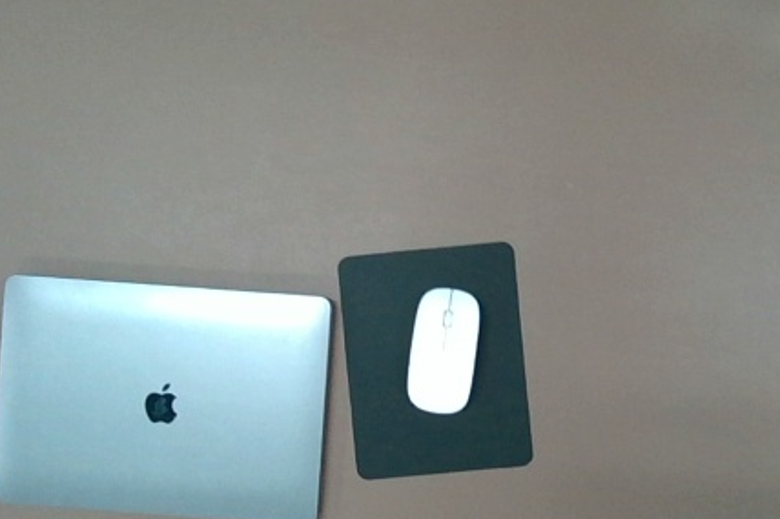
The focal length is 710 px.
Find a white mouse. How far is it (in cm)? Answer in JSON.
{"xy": [443, 345], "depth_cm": 64.0}
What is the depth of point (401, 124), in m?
0.656
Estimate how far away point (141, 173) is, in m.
0.654
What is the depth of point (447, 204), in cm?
65.6
